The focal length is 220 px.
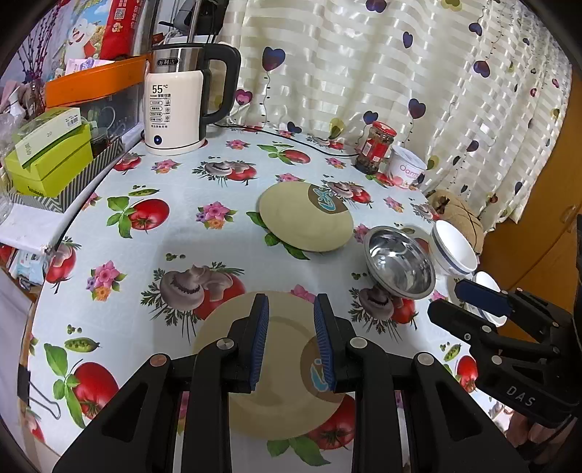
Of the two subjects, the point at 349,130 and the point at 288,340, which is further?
the point at 349,130

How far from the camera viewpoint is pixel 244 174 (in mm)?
390

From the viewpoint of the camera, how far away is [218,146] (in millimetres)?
447

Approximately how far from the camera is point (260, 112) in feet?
1.684

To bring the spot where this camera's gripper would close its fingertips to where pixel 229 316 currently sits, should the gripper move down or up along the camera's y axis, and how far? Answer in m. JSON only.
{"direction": "down", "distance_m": 0.032}

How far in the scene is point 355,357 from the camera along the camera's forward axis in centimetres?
7.1

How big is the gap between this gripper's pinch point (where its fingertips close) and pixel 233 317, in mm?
89

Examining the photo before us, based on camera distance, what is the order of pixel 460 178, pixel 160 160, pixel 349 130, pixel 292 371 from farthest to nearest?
1. pixel 460 178
2. pixel 349 130
3. pixel 160 160
4. pixel 292 371

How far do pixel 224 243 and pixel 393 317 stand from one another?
244 millimetres

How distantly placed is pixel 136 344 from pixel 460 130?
0.919 m

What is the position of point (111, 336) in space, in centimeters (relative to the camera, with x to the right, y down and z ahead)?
(-18.6, 9.6, 16.4)

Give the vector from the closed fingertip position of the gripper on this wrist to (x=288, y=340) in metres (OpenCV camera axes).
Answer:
(-0.001, 0.063, 0.083)

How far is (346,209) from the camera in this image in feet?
1.179

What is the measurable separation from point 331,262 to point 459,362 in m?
0.267

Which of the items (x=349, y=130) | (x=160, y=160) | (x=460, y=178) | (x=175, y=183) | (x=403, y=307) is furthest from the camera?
(x=460, y=178)

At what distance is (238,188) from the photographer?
14.15 inches

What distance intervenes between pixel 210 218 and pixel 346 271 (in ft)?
0.670

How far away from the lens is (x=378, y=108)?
0.499 m

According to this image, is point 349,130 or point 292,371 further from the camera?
point 349,130

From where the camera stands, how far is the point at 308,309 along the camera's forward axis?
233 millimetres

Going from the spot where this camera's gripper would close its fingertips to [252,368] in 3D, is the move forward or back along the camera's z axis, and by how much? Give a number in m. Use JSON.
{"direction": "back", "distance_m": 0.059}

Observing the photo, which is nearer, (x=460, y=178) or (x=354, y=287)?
(x=354, y=287)

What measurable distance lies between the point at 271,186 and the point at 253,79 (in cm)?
34.1

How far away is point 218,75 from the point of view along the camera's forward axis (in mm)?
386

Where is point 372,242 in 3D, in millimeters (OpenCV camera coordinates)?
(119, -2, 306)

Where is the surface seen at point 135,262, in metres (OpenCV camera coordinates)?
(-0.188, 0.023, 0.226)

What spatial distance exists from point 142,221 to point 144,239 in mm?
34
